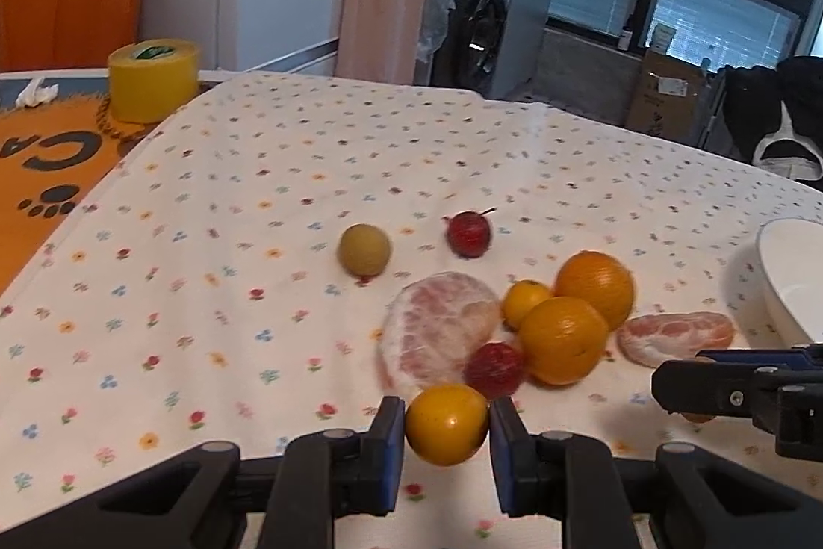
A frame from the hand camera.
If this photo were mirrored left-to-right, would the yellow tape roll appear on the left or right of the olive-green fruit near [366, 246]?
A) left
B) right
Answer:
B
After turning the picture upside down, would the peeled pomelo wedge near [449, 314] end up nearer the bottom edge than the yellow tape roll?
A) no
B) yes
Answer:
A
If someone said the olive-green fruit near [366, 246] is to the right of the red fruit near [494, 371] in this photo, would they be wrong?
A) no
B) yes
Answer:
B
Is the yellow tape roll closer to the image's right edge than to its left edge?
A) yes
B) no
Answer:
B
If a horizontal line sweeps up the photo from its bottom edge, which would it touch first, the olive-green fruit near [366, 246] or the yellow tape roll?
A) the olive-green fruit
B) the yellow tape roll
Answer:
A
